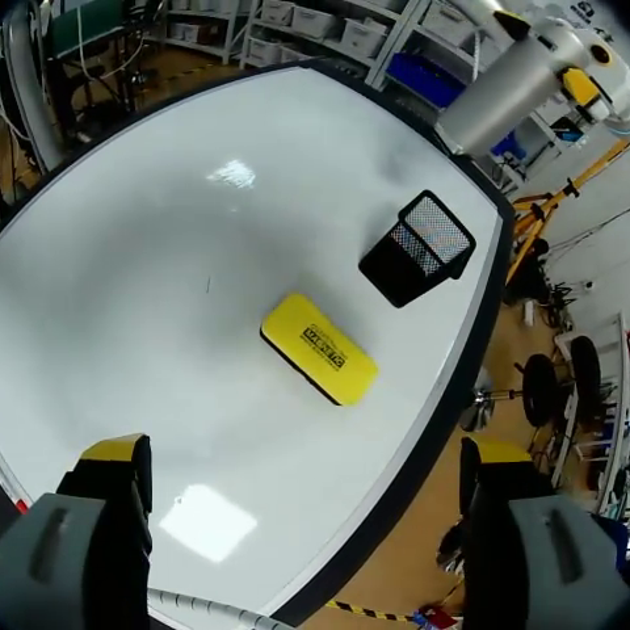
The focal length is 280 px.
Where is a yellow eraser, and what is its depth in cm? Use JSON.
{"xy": [301, 334], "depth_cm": 24.3}
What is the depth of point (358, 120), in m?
0.417
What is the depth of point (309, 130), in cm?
36.9
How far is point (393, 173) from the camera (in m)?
0.387
